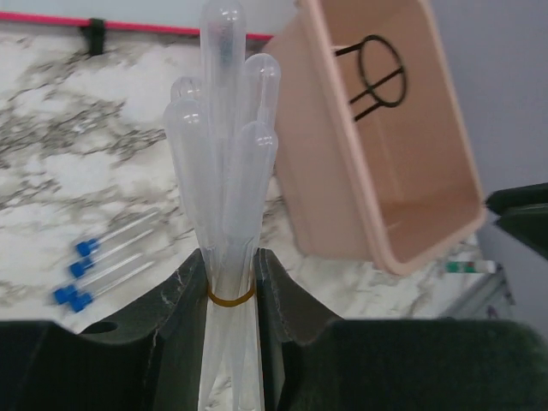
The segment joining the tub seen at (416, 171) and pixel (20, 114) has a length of forty-six centimetres.
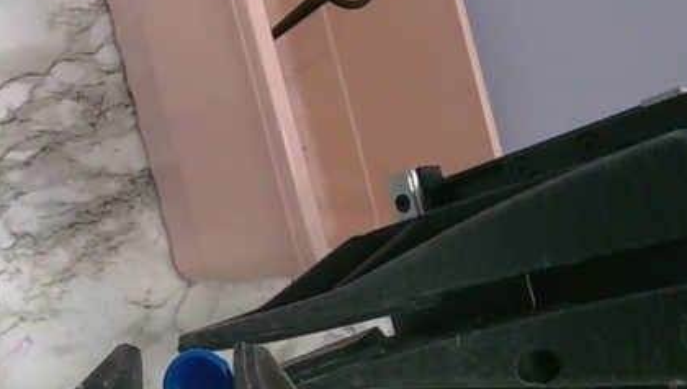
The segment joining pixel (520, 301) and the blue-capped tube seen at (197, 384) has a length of eight centimetres.
